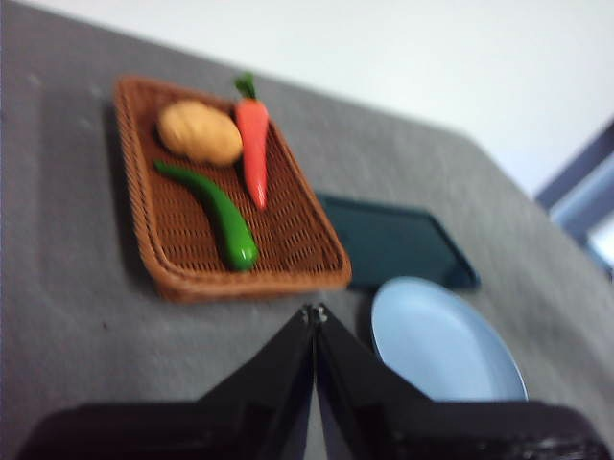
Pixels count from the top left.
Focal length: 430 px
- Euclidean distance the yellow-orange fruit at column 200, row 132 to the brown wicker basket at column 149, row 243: 18.4 centimetres
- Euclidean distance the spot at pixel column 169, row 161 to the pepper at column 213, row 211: 9.7 centimetres
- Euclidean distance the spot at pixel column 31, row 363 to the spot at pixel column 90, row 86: 36.1 centimetres
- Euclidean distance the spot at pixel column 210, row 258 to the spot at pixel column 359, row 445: 35.5 centimetres
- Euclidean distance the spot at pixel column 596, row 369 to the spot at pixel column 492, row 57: 70.7 centimetres
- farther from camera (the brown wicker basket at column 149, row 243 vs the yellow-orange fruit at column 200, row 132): the yellow-orange fruit
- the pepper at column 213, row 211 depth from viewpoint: 43.0 centimetres
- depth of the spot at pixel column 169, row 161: 48.0 centimetres
